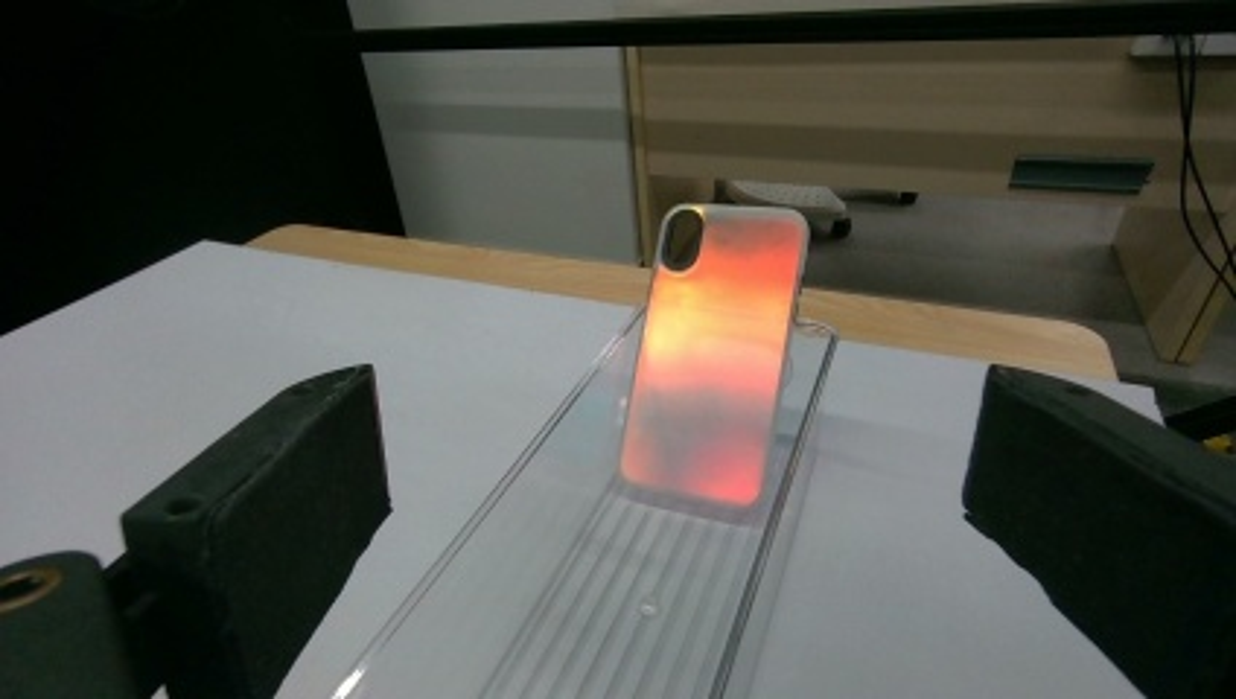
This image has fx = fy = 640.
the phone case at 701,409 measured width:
7 centimeters
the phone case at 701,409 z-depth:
30 centimeters
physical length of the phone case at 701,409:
14 centimeters
